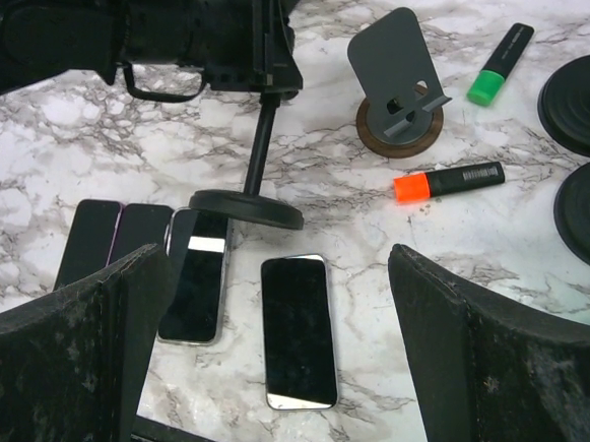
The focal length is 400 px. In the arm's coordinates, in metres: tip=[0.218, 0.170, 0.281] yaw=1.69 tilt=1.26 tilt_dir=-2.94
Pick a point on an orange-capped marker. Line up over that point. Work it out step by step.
Orange-capped marker: at (422, 186)
Going straight down, the gripper lands at: (357, 322)
Offset right in the image ≈ 0.078 m
Offset up in the image ≈ 0.127 m
Image right, in the arm's axes = (cos(yaw), sin(yaw)) = (cos(1.69), sin(1.69)) = (-0.119, 0.993)
Image up, in the arm's axes = (-sin(yaw), cos(yaw)) = (-0.993, -0.119)
Move = offset right × image right + offset up × image up = 0.078 × (-0.119, 0.993) + 0.127 × (-0.993, -0.119) = (-0.135, 0.062) m
New position = tip + move = (0.218, 0.170) + (-0.135, 0.062) = (0.083, 0.232) m
Length of the move = √((-0.135)² + 0.062²) = 0.149 m
Already lined up (within 0.02 m)? 0.149 ≥ 0.02, so no
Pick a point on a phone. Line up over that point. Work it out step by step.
Phone: at (299, 340)
Going straight down, the gripper lands at: (357, 322)
Offset right in the image ≈ -0.057 m
Offset up in the image ≈ -0.015 m
Image right, in the arm's axes = (cos(yaw), sin(yaw)) = (cos(1.69), sin(1.69)) = (-0.119, 0.993)
Image up, in the arm's axes = (-sin(yaw), cos(yaw)) = (-0.993, -0.119)
Move = offset right × image right + offset up × image up = -0.057 × (-0.119, 0.993) + (-0.015) × (-0.993, -0.119) = (0.022, -0.055) m
New position = tip + move = (0.218, 0.170) + (0.022, -0.055) = (0.240, 0.115) m
Length of the move = √(0.022² + (-0.055)²) = 0.059 m
Already lined up (within 0.02 m)? 0.059 ≥ 0.02, so no
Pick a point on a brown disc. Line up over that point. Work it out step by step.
Brown disc: at (388, 150)
Going straight down, the gripper lands at: (357, 322)
Offset right in the image ≈ 0.048 m
Offset up in the image ≈ 0.176 m
Image right, in the arm's axes = (cos(yaw), sin(yaw)) = (cos(1.69), sin(1.69)) = (-0.119, 0.993)
Image up, in the arm's axes = (-sin(yaw), cos(yaw)) = (-0.993, -0.119)
Move = offset right × image right + offset up × image up = 0.048 × (-0.119, 0.993) + 0.176 × (-0.993, -0.119) = (-0.180, 0.027) m
New position = tip + move = (0.218, 0.170) + (-0.180, 0.027) = (0.038, 0.197) m
Length of the move = √((-0.180)² + 0.027²) = 0.182 m
Already lined up (within 0.02 m)? 0.182 ≥ 0.02, so no
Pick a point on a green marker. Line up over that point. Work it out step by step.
Green marker: at (506, 56)
Going straight down, the gripper lands at: (357, 322)
Offset right in the image ≈ 0.182 m
Offset up in the image ≈ 0.264 m
Image right, in the arm's axes = (cos(yaw), sin(yaw)) = (cos(1.69), sin(1.69)) = (-0.119, 0.993)
Image up, in the arm's axes = (-sin(yaw), cos(yaw)) = (-0.993, -0.119)
Move = offset right × image right + offset up × image up = 0.182 × (-0.119, 0.993) + 0.264 × (-0.993, -0.119) = (-0.284, 0.149) m
New position = tip + move = (0.218, 0.170) + (-0.284, 0.149) = (-0.066, 0.319) m
Length of the move = √((-0.284)² + 0.149²) = 0.321 m
Already lined up (within 0.02 m)? 0.321 ≥ 0.02, so no
